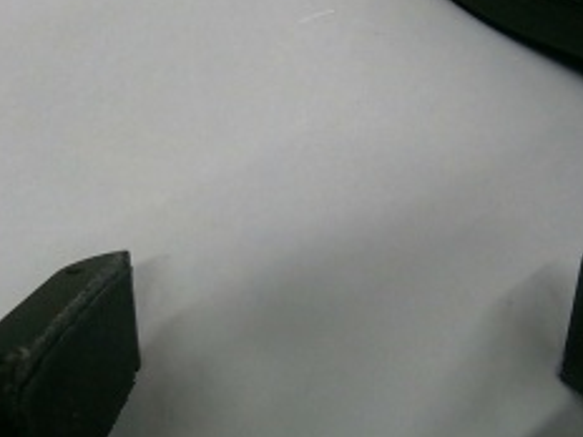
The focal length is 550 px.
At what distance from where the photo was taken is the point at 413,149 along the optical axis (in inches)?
5.20

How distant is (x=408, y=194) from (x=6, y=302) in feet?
0.299

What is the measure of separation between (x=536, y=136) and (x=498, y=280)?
4.1cm

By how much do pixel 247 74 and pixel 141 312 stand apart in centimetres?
7.1

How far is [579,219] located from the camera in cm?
12.2

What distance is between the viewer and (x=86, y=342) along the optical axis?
0.074 m

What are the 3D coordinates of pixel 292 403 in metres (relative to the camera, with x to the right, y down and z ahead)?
(0.000, 0.036, 0.104)

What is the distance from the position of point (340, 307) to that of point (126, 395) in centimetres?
4.5

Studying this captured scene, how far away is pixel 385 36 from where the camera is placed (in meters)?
0.150

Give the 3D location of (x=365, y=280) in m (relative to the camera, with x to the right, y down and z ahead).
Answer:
(0.016, 0.013, 0.117)

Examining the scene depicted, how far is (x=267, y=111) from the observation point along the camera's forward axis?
13.9 cm

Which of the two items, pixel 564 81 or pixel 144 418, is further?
pixel 564 81

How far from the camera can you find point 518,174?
12.8 centimetres

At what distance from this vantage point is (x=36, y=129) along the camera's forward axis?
13.8 centimetres

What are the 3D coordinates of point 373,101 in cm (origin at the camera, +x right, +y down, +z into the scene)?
(2.1, -2.9, 13.9)

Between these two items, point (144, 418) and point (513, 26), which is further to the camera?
point (513, 26)

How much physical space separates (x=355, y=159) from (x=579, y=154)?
5.4 centimetres

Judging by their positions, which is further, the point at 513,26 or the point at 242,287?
the point at 513,26

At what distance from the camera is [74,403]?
7.0 cm

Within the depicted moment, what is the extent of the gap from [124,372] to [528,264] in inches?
3.36

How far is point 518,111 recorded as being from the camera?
13.7 cm
